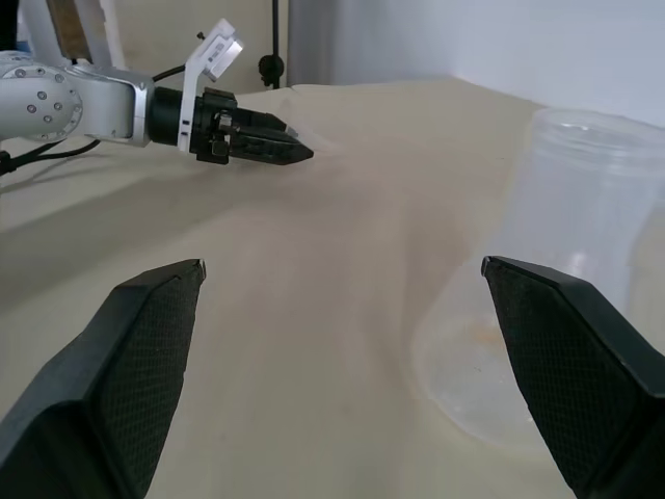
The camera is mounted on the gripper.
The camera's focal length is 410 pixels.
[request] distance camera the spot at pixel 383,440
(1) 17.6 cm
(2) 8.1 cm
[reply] (1)
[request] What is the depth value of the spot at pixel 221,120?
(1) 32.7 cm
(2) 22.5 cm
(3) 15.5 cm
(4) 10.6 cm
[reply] (1)
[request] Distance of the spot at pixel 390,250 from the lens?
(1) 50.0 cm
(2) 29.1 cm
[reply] (2)
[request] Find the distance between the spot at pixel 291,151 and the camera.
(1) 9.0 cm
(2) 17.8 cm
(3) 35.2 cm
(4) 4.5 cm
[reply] (3)
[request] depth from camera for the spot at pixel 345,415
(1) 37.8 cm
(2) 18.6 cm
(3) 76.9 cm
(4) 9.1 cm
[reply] (2)
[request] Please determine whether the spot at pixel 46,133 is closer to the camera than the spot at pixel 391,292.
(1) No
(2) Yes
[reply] (1)
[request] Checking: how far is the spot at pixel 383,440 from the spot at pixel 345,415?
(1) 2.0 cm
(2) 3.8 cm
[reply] (1)
